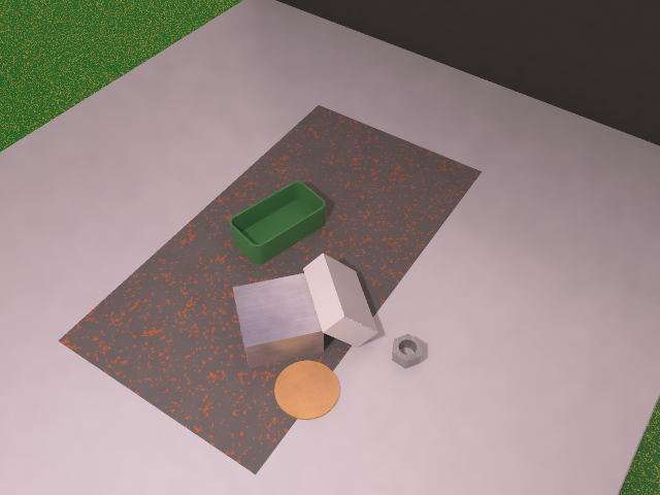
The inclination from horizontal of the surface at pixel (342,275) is 48°.
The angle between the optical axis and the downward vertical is 41°.
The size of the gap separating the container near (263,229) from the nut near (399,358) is 0.24 m.
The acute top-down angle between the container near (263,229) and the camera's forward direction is 48°.
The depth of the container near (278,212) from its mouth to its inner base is 0.04 m.
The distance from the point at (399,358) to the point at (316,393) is 0.12 m.
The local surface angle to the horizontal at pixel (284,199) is 89°.
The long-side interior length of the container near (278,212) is 0.14 m.
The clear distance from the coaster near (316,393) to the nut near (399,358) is 0.08 m.
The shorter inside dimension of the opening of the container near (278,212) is 0.07 m.
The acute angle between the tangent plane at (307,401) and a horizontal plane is 0°.
